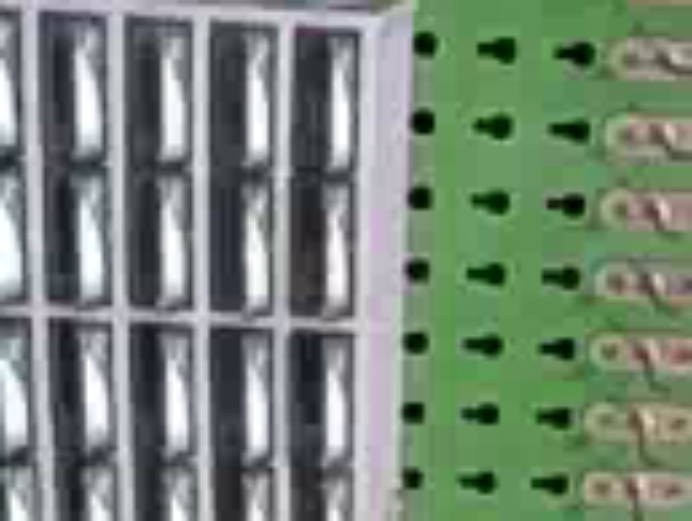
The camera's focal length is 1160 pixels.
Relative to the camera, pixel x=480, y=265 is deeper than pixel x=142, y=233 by 13cm.
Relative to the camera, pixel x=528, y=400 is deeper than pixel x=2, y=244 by 14cm.
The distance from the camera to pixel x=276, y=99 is 61cm.
